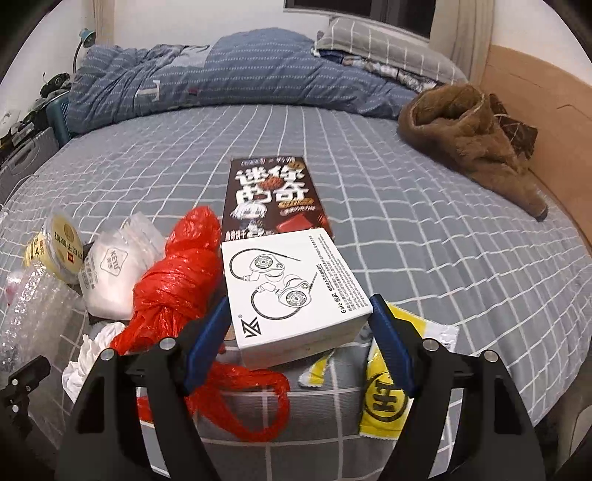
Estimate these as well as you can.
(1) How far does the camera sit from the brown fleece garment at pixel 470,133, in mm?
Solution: That's 376 millimeters.
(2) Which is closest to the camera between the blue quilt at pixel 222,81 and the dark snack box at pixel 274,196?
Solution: The dark snack box is nearer.
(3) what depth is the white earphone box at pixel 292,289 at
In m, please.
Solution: Looks like 0.114 meters.
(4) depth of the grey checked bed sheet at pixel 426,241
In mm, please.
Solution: Roughly 255 millimeters.
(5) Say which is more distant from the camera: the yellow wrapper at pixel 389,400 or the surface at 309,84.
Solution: I'd go with the surface at 309,84.
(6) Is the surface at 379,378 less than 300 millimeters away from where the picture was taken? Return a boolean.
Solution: True
